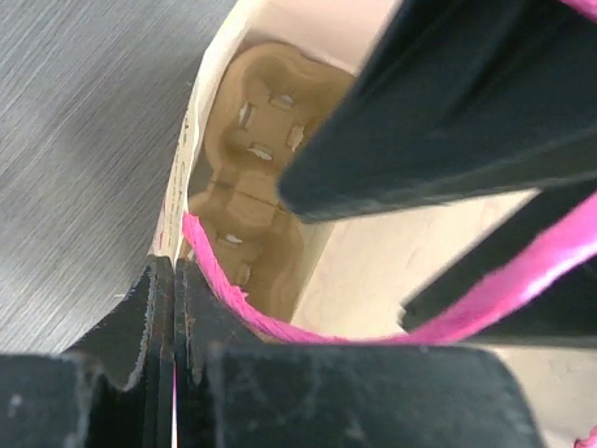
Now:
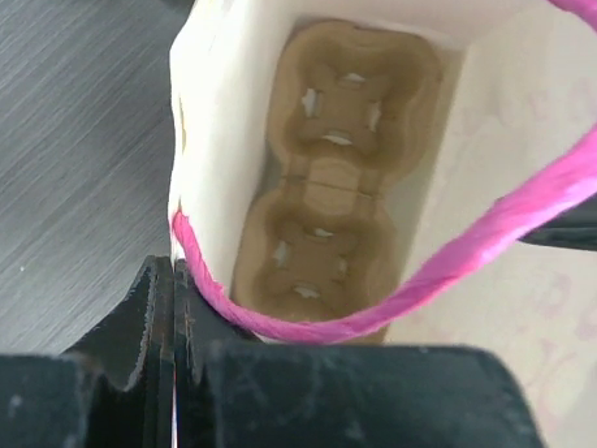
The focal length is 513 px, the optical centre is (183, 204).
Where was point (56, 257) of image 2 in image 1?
[1, 234]
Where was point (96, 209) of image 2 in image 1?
[39, 178]
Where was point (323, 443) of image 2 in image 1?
on the gripper
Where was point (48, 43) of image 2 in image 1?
out of view
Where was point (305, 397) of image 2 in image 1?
on the gripper
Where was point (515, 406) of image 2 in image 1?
on the gripper
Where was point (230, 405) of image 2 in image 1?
on the gripper
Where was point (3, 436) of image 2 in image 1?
on the gripper
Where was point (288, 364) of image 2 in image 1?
on the gripper
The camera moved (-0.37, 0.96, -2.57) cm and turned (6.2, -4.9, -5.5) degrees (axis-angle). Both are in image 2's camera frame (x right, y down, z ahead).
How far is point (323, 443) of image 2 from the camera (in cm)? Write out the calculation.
Same point in image 1: it moves with the camera, so can't triangulate
Depth by eye ≈ 3.0 cm
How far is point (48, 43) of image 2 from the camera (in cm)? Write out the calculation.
Same point in image 1: out of view, so can't triangulate
Depth by eye ≈ 38.9 cm
